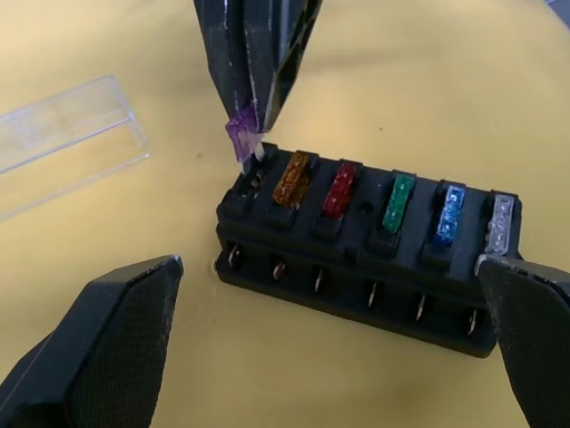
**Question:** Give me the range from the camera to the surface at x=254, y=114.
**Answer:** approx. 134 mm

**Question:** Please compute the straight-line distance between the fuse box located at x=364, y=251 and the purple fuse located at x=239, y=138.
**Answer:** approx. 50 mm

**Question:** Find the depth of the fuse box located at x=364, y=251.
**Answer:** approx. 130 mm

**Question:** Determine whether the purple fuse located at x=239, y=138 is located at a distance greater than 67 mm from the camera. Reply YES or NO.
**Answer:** YES

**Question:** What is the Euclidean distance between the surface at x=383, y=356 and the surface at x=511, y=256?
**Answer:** approx. 51 mm

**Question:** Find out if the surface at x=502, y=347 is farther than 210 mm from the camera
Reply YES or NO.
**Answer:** NO

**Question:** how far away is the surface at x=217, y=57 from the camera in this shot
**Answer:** approx. 126 mm

